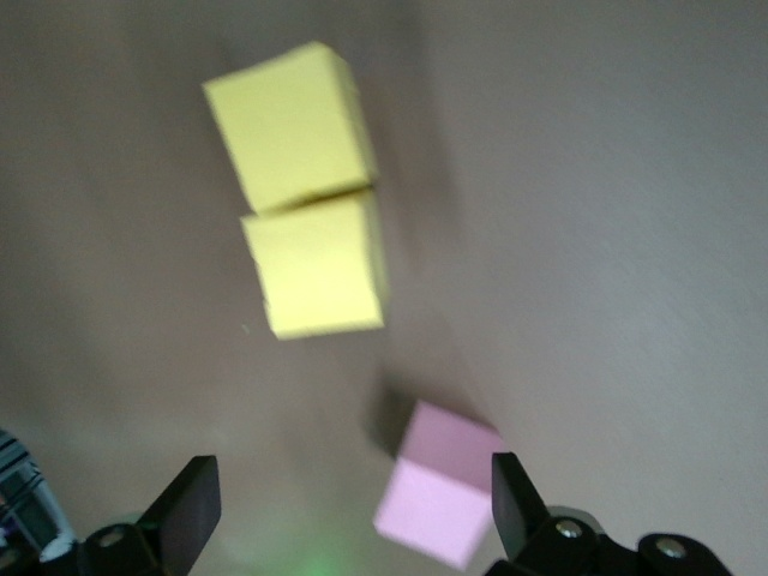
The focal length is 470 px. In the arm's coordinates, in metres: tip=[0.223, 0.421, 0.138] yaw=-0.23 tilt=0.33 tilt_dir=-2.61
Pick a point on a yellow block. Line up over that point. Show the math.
Yellow block: at (286, 113)
Spot straight below the gripper: (421, 309)
Offset right in the image ≈ -0.055 m
Offset up in the image ≈ 0.117 m
Image right, in the arm's axes = (cos(yaw), sin(yaw)) = (cos(-0.23), sin(-0.23)) = (0.974, -0.228)
Image up, in the arm's axes = (-sin(yaw), cos(yaw)) = (0.228, 0.974)
Move = offset right × image right + offset up × image up = -0.055 × (0.974, -0.228) + 0.117 × (0.228, 0.974) = (-0.027, 0.126) m
Goal = tip + move = (0.223, 0.421) + (-0.027, 0.126) = (0.196, 0.547) m
Distance to move = √((-0.027)² + 0.126²) = 0.129 m
Already lined up (within 0.02 m)? 0.129 ≥ 0.02, so no
